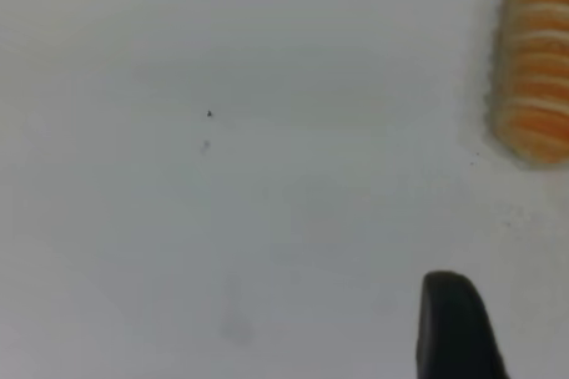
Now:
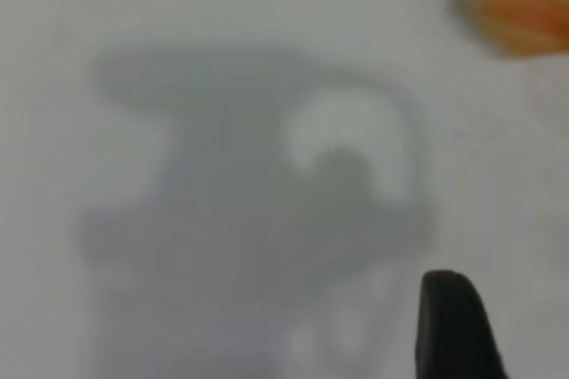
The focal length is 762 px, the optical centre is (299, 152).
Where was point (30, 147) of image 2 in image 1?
[170, 225]
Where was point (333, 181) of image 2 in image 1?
[402, 258]
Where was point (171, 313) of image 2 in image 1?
[271, 361]
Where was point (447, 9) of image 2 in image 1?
[483, 136]
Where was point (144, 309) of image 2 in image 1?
[249, 357]
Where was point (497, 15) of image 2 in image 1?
[521, 127]
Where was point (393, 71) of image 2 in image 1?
[445, 178]
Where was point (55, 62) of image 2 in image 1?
[194, 165]
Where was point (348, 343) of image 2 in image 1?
out of view
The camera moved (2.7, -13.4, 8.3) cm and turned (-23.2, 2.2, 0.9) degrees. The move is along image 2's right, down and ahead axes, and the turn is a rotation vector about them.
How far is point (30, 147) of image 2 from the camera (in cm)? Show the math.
Same point in image 1: (170, 225)
Lens distortion: small
With the camera's turn undone = (170, 225) rotated by (23.2, -2.2, -0.9) degrees = (132, -90)
Parallax in y = -90 − 147 = -237 px
Pixels from centre = -90 − 152 = -242 px
Depth = (focal length × move down − pixels from centre × move ahead) ÷ parallax = (762 × (-13.4) − (-242) × 8.3) ÷ (-237) = (-10210.8 − (-2008.6)) ÷ (-237) = -8202.2 ÷ (-237) = 34.6 cm
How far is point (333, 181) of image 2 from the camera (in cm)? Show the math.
Same point in image 1: (402, 258)
Lens distortion: small
With the camera's turn undone = (402, 258) rotated by (23.2, -2.2, -0.9) degrees = (374, -57)
Parallax in y = -57 − 181 = -238 px
Pixels from centre = -57 − 152 = -209 px
Depth = (focal length × move down − pixels from centre × move ahead) ÷ parallax = (762 × (-13.4) − (-209) × 8.3) ÷ (-238) = (-10210.8 − (-1734.7)) ÷ (-238) = -8476.1 ÷ (-238) = 35.6 cm
